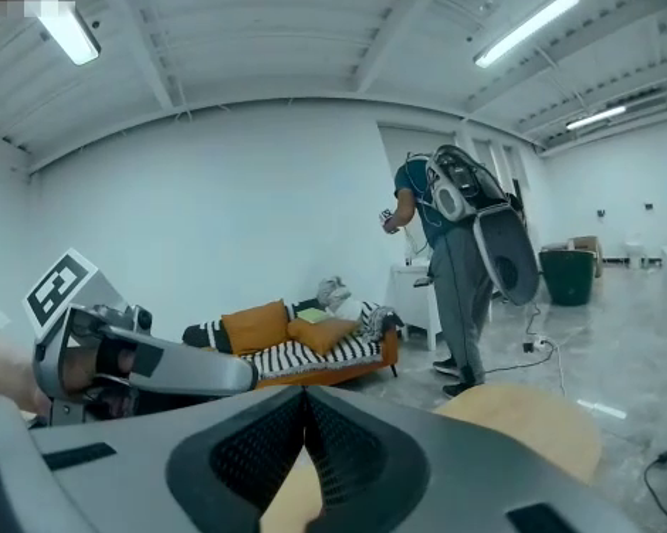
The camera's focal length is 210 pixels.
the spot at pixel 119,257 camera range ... 1.4m
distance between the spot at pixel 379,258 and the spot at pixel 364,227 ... 0.4m
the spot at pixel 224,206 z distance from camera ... 1.8m
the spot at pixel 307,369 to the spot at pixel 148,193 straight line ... 2.1m
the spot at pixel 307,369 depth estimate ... 1.3m
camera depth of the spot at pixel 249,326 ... 1.6m
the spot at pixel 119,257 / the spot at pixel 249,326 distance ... 1.4m
